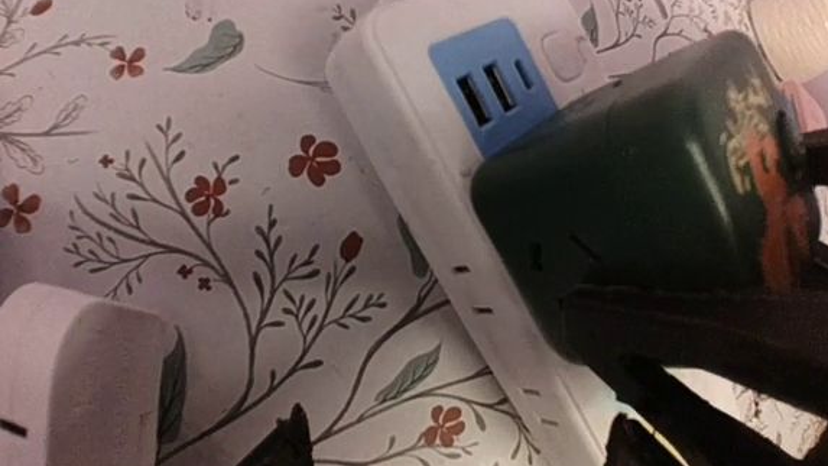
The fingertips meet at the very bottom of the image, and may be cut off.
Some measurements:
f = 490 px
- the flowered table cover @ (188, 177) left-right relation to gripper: Left
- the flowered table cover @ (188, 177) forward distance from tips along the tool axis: 55 millimetres
